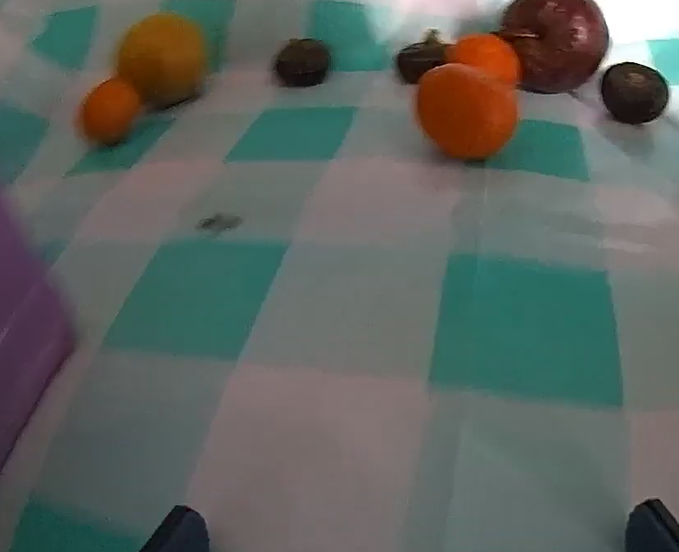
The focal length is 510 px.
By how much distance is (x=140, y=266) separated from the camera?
6.46 inches

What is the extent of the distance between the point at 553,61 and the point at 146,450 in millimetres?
230

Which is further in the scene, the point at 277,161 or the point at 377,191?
the point at 277,161

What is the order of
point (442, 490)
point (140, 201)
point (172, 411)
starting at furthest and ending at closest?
point (140, 201), point (172, 411), point (442, 490)

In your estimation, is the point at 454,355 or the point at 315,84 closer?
the point at 454,355

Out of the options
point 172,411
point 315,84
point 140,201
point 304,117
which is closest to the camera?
point 172,411

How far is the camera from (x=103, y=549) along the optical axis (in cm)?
9.4

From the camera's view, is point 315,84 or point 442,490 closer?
point 442,490

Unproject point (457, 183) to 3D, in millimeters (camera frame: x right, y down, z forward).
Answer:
(41, -33, 174)

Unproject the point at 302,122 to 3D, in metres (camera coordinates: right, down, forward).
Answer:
(-0.018, -0.070, 0.223)

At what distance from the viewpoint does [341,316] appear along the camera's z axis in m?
0.135

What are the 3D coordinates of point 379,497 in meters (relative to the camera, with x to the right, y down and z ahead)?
(0.008, 0.046, 0.097)

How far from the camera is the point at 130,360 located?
13.4 cm

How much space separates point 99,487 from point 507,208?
0.484 feet

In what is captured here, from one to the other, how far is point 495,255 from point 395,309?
0.037 m

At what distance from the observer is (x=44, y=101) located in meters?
0.284

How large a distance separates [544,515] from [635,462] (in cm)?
2.6

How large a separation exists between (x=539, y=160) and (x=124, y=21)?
277 mm

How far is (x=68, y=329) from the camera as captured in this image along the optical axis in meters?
0.139

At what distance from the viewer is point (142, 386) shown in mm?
127

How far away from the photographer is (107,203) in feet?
0.654

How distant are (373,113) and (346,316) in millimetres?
123

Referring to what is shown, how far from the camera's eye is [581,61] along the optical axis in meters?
0.208
